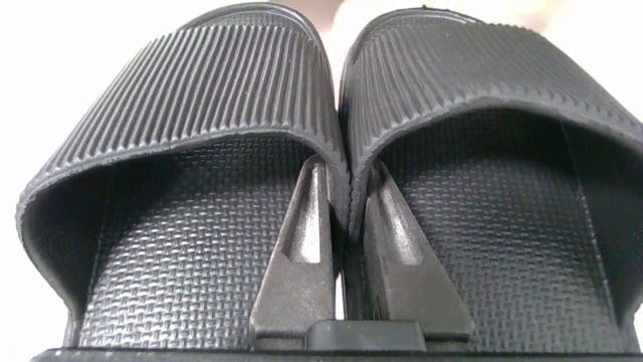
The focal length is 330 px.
So how far is point x=478, y=152 from point x=268, y=163, in millimetres? 113 millimetres
At what distance from the camera does point x=495, y=149 appear, in millimetres? 175 millimetres
Estimate how far point x=264, y=150 lies from point x=235, y=165 in the physical scene. Use millimetres. 17 millimetres
What's the range from the camera to point x=268, y=163, in millimetres? 171 millimetres
Depth reading at point x=235, y=165, in millimetres? 171 millimetres
